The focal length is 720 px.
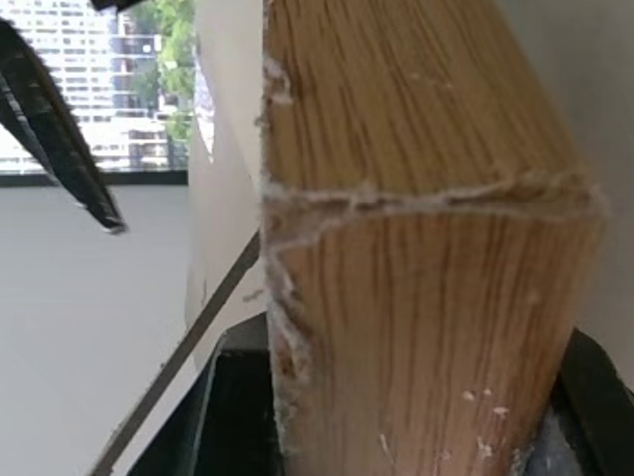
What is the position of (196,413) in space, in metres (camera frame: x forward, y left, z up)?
(0.073, 0.012, -0.018)

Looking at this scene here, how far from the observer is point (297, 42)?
79 millimetres

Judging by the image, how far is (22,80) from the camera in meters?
0.16

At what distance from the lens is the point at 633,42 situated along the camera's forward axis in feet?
0.42

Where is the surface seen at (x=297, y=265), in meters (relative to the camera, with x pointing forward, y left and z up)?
(0.062, 0.002, -0.002)

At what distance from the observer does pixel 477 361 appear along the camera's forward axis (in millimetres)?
66

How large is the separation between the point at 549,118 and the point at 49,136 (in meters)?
0.12

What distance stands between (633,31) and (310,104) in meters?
0.08

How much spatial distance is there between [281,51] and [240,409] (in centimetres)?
3.8

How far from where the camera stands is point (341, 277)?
63 millimetres

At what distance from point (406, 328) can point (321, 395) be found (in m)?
0.01

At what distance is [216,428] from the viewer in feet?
0.23

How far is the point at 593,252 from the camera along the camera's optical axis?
0.06 meters

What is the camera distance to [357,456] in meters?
0.07

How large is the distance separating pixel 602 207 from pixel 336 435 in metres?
0.03

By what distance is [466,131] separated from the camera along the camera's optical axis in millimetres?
67

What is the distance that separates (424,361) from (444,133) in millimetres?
21

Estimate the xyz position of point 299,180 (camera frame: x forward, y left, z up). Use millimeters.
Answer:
(61, 1, 5)
